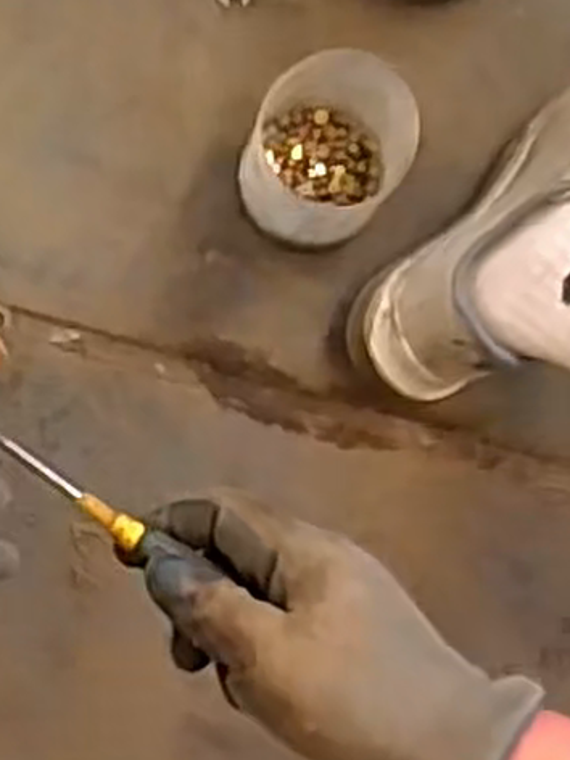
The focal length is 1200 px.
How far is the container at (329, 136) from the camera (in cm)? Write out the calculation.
Edge pixels: (329, 49), (327, 249)
True size ≈ 14.1 cm
Size in the image = √((329 − 327)² + (249 − 49)²) = 200 px
Distance = focal length × true size / size in the image = 1200 × 14.1 / 200 = 84.6 cm
